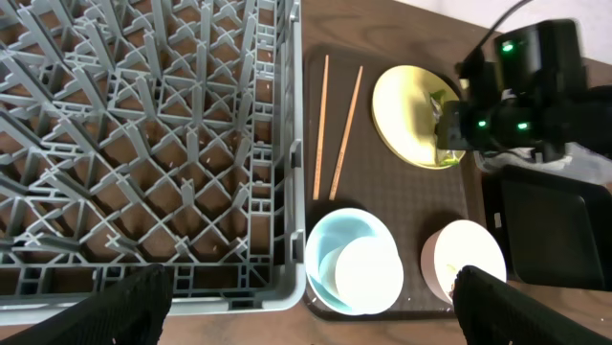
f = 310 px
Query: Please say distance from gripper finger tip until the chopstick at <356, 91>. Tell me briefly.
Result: The gap is 17.3 inches.
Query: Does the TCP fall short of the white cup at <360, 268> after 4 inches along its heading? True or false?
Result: True
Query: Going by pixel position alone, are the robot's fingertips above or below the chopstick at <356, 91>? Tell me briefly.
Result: In the photo, the robot's fingertips are below the chopstick at <356, 91>.
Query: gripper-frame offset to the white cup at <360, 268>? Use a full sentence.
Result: Shift 2.1 inches to the right, 6.1 inches down and 6.7 inches forward.
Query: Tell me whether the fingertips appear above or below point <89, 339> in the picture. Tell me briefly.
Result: The fingertips appear above point <89, 339> in the picture.
